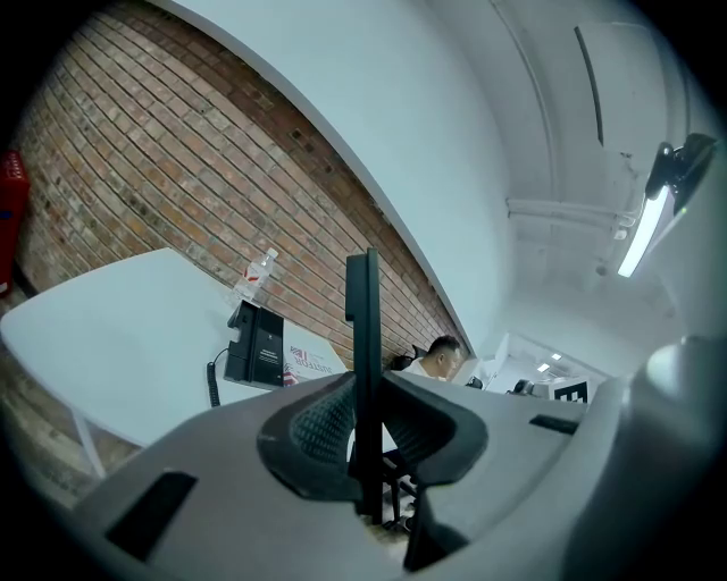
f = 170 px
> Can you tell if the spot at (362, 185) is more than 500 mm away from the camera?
yes
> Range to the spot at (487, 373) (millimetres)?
3284 mm
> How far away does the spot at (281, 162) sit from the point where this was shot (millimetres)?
527 mm
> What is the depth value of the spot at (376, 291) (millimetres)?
114 mm
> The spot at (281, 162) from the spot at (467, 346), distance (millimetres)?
2799 mm
